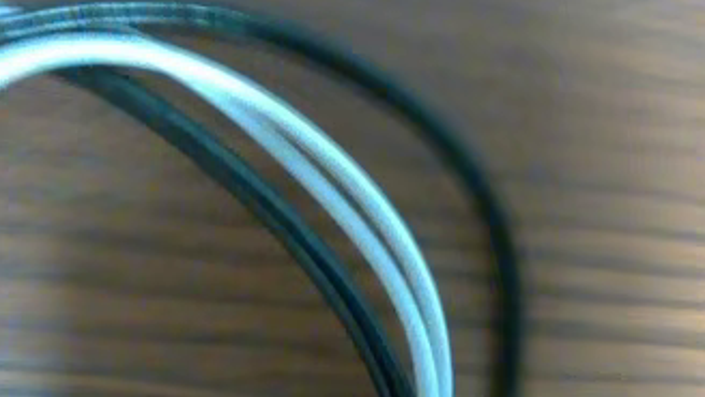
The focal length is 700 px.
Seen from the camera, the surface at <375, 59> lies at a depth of 114 mm.
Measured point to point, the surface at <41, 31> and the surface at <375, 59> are 48 mm apart.
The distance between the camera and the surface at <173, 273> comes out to 105 mm.
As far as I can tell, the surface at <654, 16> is 123 mm from the camera.
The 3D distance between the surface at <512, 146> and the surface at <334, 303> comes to 39 mm.
